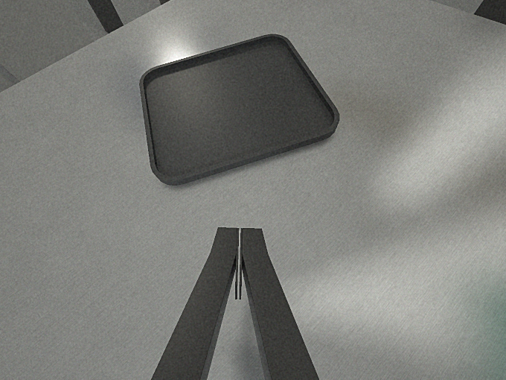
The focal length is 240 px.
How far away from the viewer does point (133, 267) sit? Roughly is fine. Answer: roughly 0.26 metres
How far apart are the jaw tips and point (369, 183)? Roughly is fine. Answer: roughly 0.22 metres
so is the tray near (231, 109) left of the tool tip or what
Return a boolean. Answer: true
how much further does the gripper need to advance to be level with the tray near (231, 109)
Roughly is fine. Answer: roughly 0.26 metres
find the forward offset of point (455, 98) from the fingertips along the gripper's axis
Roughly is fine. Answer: roughly 0.25 metres
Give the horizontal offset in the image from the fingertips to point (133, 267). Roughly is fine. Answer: left 0.12 metres
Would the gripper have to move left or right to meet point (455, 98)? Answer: right
